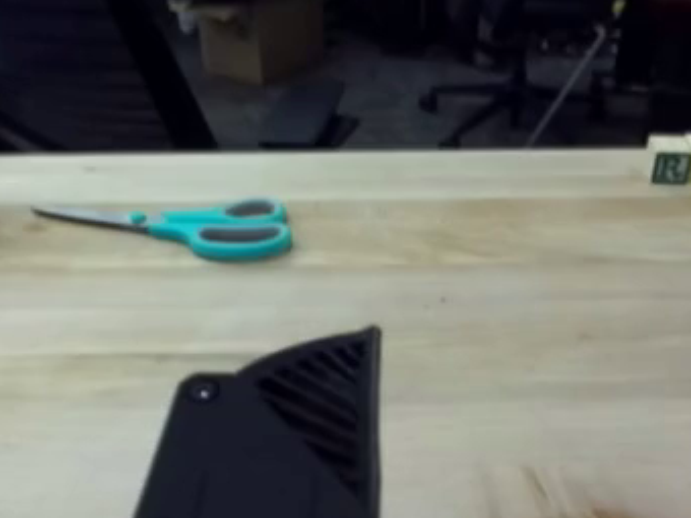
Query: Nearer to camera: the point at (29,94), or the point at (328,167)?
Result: The point at (328,167).
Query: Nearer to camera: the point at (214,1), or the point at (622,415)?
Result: The point at (622,415).
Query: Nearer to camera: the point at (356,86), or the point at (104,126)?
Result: The point at (104,126).
